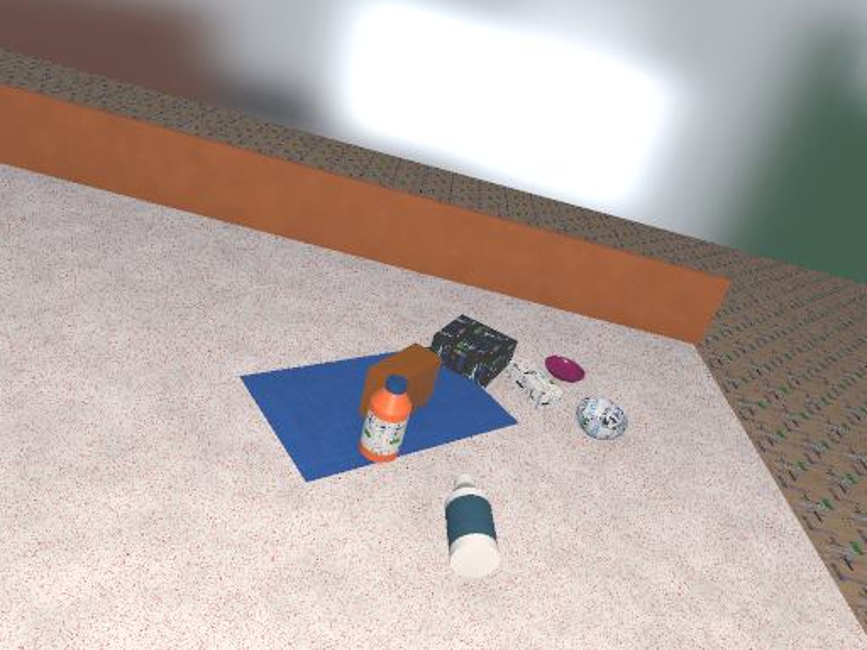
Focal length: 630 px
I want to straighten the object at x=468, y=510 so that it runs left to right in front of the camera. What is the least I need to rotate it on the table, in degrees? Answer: 87
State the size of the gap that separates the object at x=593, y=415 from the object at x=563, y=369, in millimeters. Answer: 93
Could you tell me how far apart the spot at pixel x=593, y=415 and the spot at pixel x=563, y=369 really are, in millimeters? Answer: 155
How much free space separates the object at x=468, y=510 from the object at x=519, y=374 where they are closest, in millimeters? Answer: 293
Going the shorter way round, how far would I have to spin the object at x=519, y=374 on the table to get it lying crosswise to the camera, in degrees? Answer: 60
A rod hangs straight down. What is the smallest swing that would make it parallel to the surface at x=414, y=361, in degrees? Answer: 89
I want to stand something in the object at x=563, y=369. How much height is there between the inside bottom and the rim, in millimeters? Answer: 11
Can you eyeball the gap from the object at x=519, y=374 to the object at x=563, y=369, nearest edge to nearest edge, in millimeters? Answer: 47
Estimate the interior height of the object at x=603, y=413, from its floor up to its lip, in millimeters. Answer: 35
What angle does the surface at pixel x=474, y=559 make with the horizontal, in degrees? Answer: 90
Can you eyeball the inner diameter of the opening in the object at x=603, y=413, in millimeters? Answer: 87
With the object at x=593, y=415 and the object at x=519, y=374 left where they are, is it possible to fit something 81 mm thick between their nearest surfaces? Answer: no
